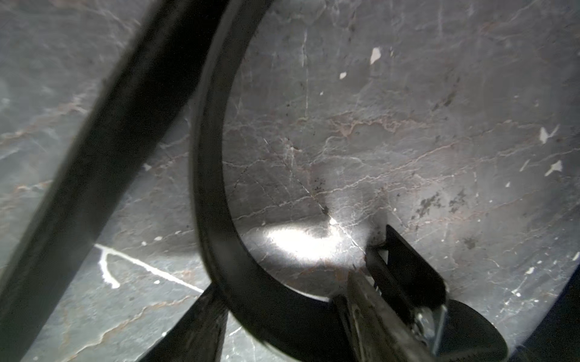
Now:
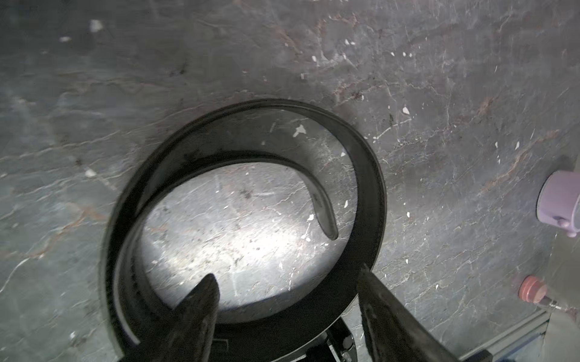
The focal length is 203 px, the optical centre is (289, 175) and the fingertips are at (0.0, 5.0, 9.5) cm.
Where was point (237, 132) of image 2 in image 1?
[486, 172]
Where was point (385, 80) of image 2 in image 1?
out of view
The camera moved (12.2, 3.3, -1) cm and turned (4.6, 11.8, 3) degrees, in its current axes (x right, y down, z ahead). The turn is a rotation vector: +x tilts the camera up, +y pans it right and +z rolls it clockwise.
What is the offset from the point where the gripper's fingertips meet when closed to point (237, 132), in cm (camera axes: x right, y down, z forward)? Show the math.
In image 1: (486, 172)
Lens distortion: small
With the camera's turn undone = (486, 172) rotated by (-4.6, -11.8, -3) degrees = (418, 180)
Shift in x = 418 - 237 = 181 px
Pixels from centre = 418 - 289 = 129 px
Depth = (focal length * move right - pixels from centre * move ahead) / shift = (203 * 12.2 - 129 * (-1)) / 181 = (2476.6 - (-129)) / 181 = 2605.6 / 181 = 14.4 cm
Right of the camera: about -3.6 cm
Down from the camera: about -2.8 cm
From the fingertips = (right, down, depth) - fingertips = (-3.6, -2.8, 14.4) - (0.0, 5.0, 9.5) = (-3.6, -7.8, 4.9) cm
Between the fingers? no
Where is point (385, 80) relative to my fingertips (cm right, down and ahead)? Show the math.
In image 1: out of view, so can't triangulate
Depth by eye: about 17.9 cm
Right of the camera: about 8.5 cm
Down from the camera: about -7.8 cm
From the fingertips = (right, down, depth) - fingertips = (8.5, -7.8, 17.9) - (0.0, 5.0, 9.5) = (8.5, -12.8, 8.4) cm
Between the fingers? no
